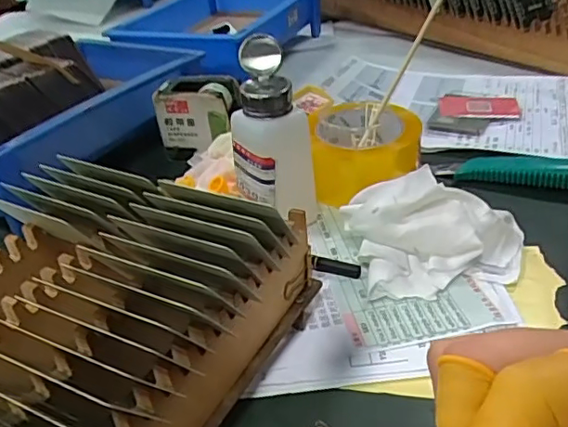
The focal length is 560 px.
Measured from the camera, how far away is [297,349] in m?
0.364

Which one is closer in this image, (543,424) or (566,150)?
(543,424)

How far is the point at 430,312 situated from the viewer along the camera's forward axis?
0.383 meters

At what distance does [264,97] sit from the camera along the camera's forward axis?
41.2 centimetres

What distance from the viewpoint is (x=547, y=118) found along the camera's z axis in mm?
602

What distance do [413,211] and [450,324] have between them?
0.283 ft

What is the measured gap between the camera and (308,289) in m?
0.385

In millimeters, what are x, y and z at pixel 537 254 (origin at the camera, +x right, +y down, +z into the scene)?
(194, 32, 427)

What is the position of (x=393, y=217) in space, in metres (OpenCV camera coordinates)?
(0.081, 0.003, 0.410)

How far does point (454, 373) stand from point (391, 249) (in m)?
0.252

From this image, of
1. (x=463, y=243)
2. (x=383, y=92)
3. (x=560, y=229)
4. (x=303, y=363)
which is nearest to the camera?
(x=303, y=363)

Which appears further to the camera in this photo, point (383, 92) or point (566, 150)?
point (383, 92)

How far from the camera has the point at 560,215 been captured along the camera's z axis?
1.523ft

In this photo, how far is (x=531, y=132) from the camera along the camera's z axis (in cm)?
58.0

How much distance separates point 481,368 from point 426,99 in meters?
0.544

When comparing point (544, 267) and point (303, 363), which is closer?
point (303, 363)

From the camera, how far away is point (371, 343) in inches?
14.33

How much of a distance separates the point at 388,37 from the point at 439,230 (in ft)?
1.721

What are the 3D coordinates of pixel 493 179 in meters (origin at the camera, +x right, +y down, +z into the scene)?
(0.192, -0.031, 0.514)

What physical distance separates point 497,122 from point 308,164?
25.1cm

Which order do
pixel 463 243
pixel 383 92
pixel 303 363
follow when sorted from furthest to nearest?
pixel 383 92 → pixel 463 243 → pixel 303 363

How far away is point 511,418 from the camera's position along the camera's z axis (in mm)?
147
